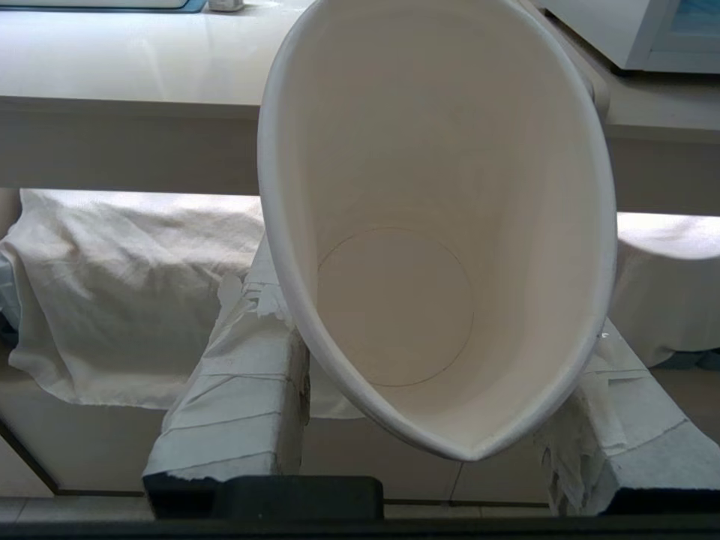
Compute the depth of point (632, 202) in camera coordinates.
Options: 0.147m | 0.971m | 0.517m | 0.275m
0.517m
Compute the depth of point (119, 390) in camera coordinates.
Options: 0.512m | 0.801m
0.801m
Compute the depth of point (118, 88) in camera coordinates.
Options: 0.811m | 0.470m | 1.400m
0.470m
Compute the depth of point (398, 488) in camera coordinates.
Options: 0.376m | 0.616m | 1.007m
1.007m
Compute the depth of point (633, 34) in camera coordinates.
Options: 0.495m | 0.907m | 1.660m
0.495m
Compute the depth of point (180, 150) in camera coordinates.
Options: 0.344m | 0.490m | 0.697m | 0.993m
0.490m
